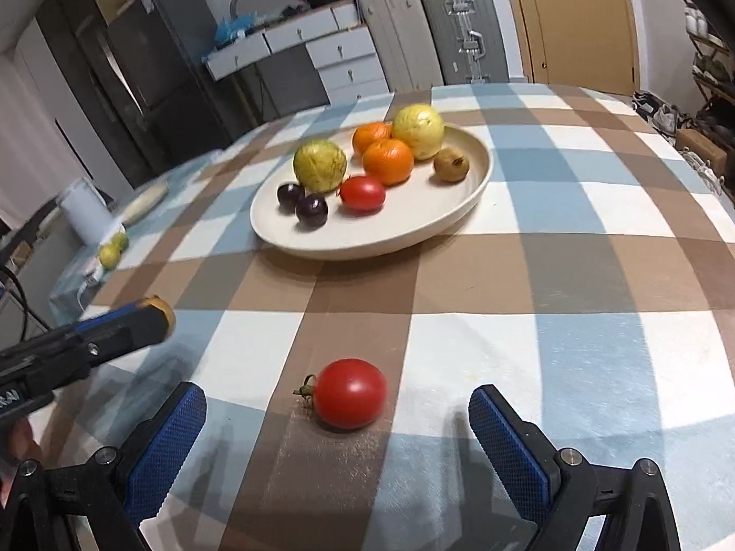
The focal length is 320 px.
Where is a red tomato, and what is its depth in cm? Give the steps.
Location: (349, 394)
Opposite edges: (316, 382), (383, 405)
Size in pixels = sqrt((383 - 316)^2 + (405 - 382)^2) = 71 px
Physical size ≈ 2.9 cm
Depth = focal length * physical size / size in pixels = 320 * 2.9 / 71 = 13.1 cm
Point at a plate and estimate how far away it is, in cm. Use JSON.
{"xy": [151, 197], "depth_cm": 81.1}
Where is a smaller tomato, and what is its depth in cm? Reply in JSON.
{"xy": [363, 193], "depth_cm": 22.0}
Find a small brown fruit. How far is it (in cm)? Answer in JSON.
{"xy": [451, 164], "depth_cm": 21.2}
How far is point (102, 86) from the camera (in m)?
1.607
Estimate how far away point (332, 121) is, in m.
0.446
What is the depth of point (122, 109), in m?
1.784
